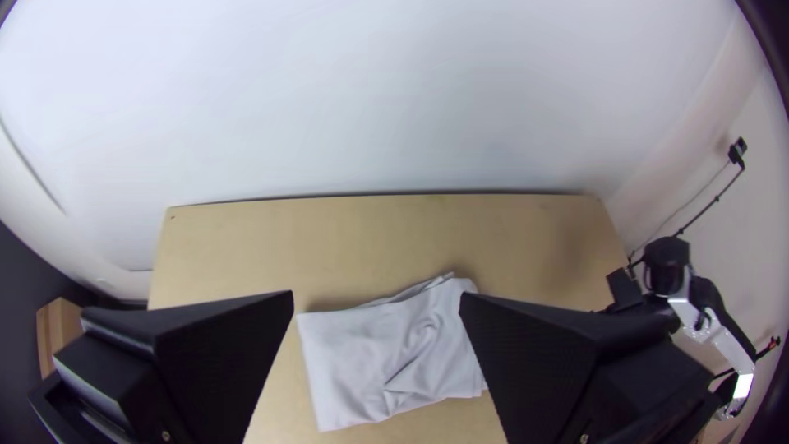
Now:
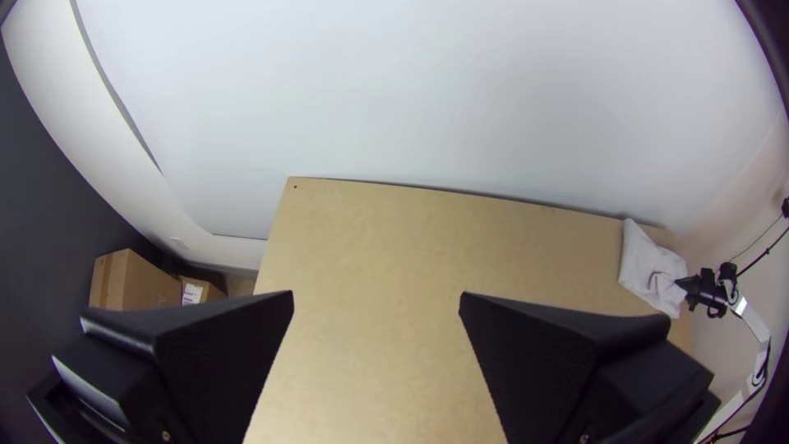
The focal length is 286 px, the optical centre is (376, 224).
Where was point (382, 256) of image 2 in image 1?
[251, 277]
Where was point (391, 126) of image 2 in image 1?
[237, 141]
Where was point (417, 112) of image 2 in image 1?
[256, 122]
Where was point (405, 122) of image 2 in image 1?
[248, 134]
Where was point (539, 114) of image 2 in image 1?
[394, 96]
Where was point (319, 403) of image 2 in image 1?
hidden
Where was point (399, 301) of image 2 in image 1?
hidden
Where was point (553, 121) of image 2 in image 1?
[414, 100]
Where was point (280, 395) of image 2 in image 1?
hidden
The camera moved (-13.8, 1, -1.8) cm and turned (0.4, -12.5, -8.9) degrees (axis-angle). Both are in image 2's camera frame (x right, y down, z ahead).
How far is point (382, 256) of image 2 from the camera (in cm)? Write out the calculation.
Match in image 1: (251, 277)
Lens distortion: too large to triangulate
Depth ≈ 51.3 cm
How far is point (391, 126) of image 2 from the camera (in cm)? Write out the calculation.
Match in image 1: (237, 141)
Lens distortion: too large to triangulate
Depth ≈ 47.4 cm
